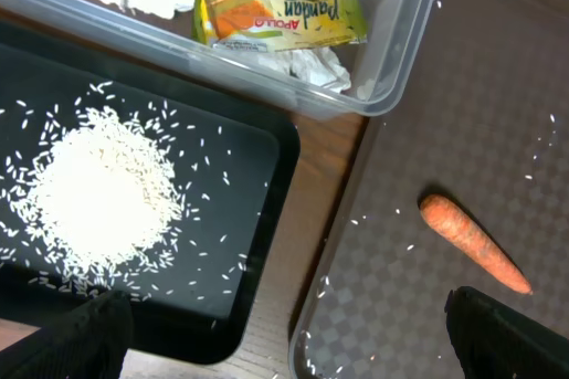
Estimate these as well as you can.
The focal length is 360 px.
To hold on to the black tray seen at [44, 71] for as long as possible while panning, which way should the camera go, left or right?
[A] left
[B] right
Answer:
A
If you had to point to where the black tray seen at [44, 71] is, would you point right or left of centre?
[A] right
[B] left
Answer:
B
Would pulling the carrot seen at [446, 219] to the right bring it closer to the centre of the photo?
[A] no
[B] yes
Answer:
A
